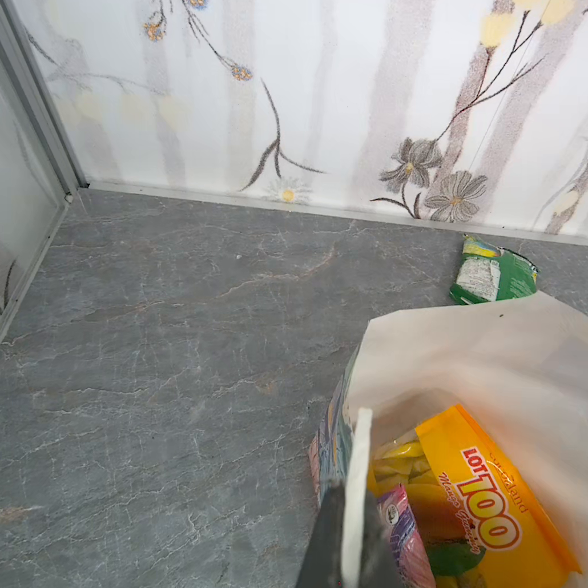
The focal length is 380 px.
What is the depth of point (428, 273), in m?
0.584
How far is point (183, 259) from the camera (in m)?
0.508
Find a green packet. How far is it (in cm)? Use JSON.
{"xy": [494, 272], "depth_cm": 56.0}
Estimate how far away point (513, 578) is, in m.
0.275
